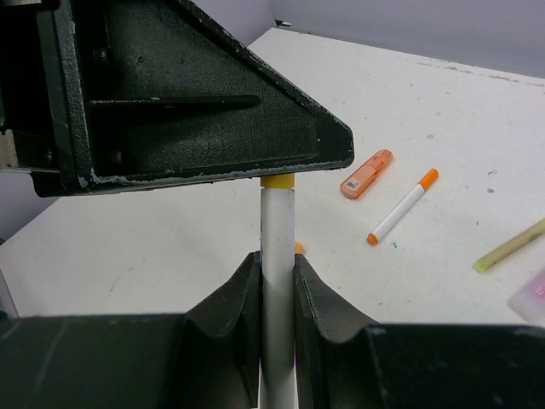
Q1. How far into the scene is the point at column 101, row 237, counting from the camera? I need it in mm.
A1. 501 millimetres

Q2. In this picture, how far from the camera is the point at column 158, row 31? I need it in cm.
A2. 9.8 centimetres

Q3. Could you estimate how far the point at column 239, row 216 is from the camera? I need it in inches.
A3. 17.7 inches

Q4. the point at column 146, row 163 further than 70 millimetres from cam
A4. Yes

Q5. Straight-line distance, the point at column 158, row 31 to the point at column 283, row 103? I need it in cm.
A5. 4.2 centimetres

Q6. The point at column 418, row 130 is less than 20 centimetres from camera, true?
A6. No

